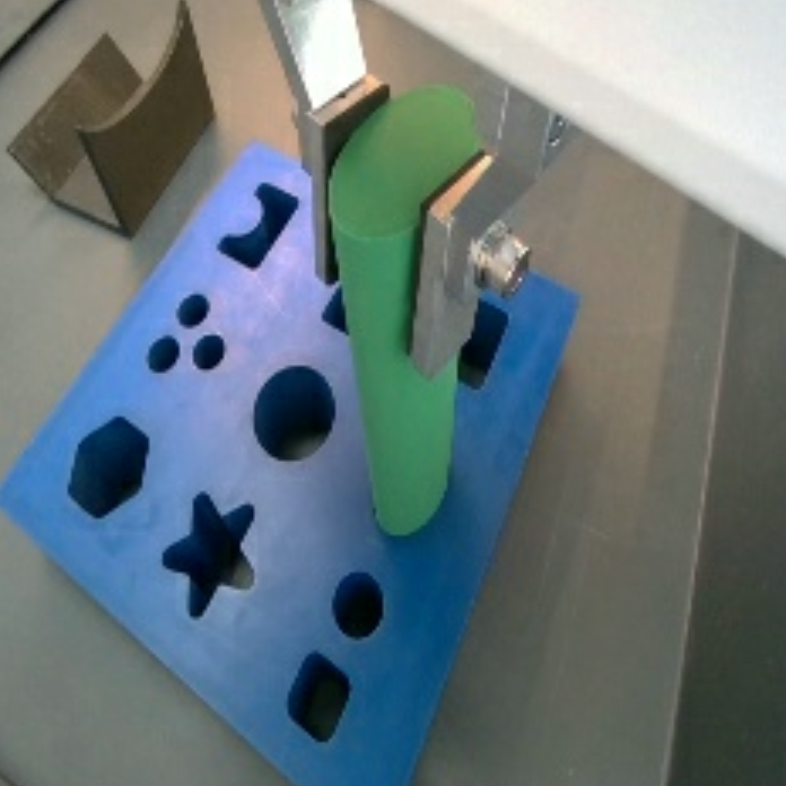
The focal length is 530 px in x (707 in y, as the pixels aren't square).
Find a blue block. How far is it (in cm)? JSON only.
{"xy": [272, 587], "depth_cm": 24.0}
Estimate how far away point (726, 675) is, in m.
0.234
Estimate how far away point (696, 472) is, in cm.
29.8
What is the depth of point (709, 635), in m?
0.252
